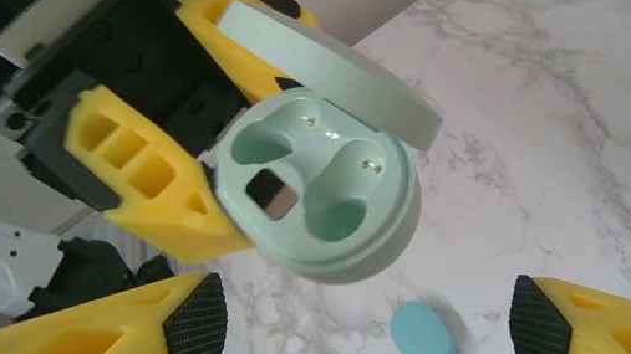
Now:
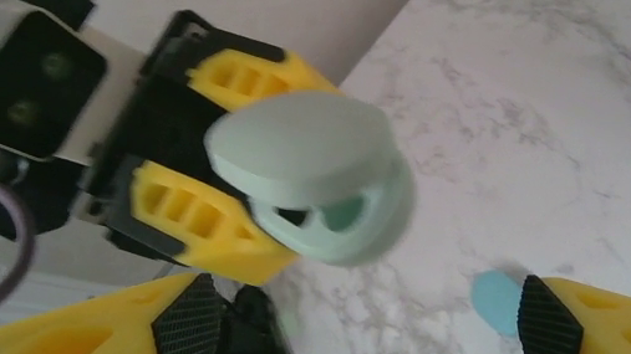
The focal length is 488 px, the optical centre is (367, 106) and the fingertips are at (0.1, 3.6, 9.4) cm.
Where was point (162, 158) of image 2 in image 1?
[117, 87]
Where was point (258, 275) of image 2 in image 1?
[195, 255]
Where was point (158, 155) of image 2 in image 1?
[113, 83]
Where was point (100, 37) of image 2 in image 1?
out of view
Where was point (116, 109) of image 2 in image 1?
[77, 13]
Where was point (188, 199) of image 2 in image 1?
[138, 144]
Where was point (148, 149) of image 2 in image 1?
[102, 72]
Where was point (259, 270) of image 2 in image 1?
[200, 251]
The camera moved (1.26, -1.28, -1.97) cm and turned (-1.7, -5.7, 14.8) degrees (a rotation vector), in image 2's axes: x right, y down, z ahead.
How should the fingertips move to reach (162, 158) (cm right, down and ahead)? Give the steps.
Match in image 1: (117, 87)
Lens distortion: small
With the camera's turn undone = (117, 87) rotated by (1.7, 5.7, -14.8) degrees = (177, 129)
Disparity in y = 129 − 158 = -29 px
Pixels from centre = 129 − 106 = 23 px
Depth = (focal length × move down − pixels from centre × move ahead) / disparity = (488 × (-1.28) − 23 × (-1.97)) / (-29) = (-624.64 − (-45.31)) / (-29) = -579.33 / (-29) = 20.0 cm
Right of the camera = (x − centre x) × depth / focal length = (162 − 367) × 20.0 / 488 = -8.4 cm
Down from the camera = (y − centre y) × depth / focal length = (158 − 106) × 20.0 / 488 = 2.1 cm
Offset = (right, down, depth) − fingertips = (-8.4, 2.1, 20.0) − (0.1, 3.6, 9.4) = (-8.5, -1.5, 10.6) cm
Between the fingers? no
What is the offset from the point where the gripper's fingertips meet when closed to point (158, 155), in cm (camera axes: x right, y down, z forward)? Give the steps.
Match in image 1: (113, 83)
Lens distortion: small
With the camera's turn undone = (113, 83) rotated by (1.7, 5.7, -14.8) degrees = (172, 127)
Disparity in y = 127 − 155 = -28 px
Pixels from centre = 127 − 106 = 21 px
Depth = (focal length × move down − pixels from centre × move ahead) / disparity = (488 × (-1.28) − 21 × (-1.97)) / (-28) = (-624.64 − (-41.37)) / (-28) = -583.27 / (-28) = 20.8 cm
Right of the camera = (x − centre x) × depth / focal length = (158 − 367) × 20.8 / 488 = -8.9 cm
Down from the camera = (y − centre y) × depth / focal length = (155 − 106) × 20.8 / 488 = 2.1 cm
Offset = (right, down, depth) − fingertips = (-8.9, 2.1, 20.8) − (0.1, 3.6, 9.4) = (-9.0, -1.5, 11.4) cm
Between the fingers? no
